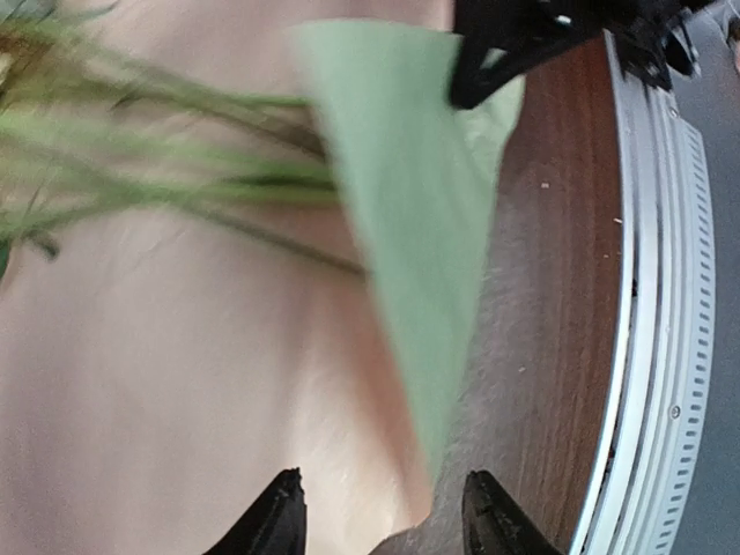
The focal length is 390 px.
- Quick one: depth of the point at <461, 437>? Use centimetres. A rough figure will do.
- Maybe 20cm.
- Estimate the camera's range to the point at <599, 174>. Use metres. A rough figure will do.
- It's roughly 0.25m from the lens.
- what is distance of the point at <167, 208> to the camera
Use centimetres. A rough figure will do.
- Roughly 19cm.
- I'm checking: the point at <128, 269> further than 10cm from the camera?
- Yes
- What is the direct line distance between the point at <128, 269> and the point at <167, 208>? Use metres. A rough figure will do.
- I'd say 0.04m.
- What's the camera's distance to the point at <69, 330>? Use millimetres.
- Depth: 167mm.
